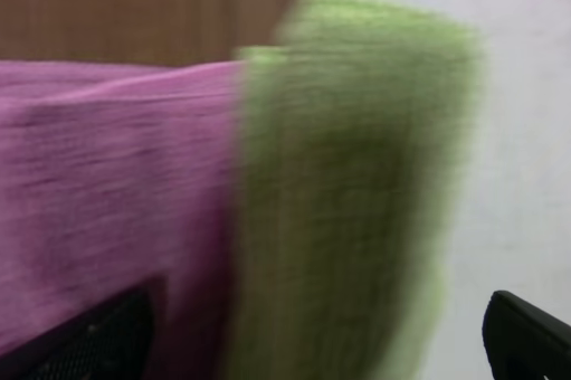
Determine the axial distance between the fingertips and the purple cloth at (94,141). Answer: I'd say 1.8 centimeters.
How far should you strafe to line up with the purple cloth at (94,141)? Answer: 5.7 centimeters to the left, more or less.
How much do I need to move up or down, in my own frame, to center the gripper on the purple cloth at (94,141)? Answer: 4.0 centimeters up.
